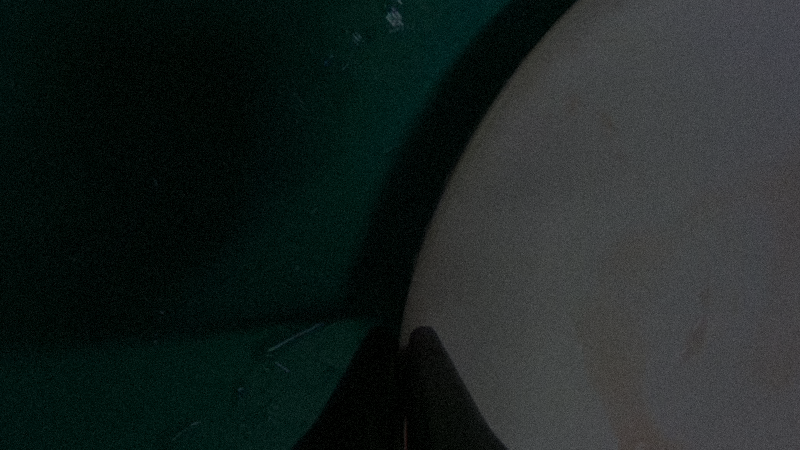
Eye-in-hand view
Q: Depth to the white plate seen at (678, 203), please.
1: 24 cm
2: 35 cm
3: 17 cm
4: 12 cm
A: 4
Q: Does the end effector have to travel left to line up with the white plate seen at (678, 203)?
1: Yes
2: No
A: 2
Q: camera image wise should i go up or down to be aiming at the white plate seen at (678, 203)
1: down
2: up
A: 2
